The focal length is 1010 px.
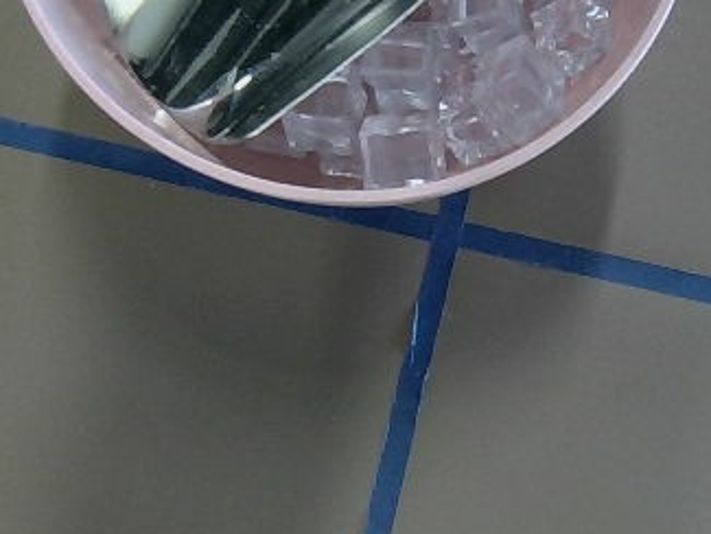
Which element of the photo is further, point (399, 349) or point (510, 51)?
point (399, 349)

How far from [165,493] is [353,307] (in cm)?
9.4

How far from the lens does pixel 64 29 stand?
306 mm

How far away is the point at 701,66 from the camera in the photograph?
0.38 metres

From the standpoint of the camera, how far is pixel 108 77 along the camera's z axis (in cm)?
31.2

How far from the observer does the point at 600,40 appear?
1.069 ft

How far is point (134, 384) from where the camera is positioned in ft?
1.23

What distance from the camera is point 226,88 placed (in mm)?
327

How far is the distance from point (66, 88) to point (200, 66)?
8.8 cm

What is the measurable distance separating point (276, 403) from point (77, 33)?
14.1cm

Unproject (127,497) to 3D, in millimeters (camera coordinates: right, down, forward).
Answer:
(-80, 82, 369)

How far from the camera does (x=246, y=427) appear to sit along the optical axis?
1.211 feet

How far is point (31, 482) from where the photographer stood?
0.37 m

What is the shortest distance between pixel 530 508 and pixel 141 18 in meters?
0.21

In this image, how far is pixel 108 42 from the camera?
1.072ft

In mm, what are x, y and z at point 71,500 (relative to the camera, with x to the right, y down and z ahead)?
(-100, 83, 370)

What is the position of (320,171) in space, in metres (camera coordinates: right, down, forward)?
(-0.011, -0.031, 0.331)

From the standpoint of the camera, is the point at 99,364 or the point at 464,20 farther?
the point at 99,364

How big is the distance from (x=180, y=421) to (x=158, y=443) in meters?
0.01

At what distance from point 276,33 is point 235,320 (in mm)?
108

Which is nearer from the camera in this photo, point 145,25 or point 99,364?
point 145,25
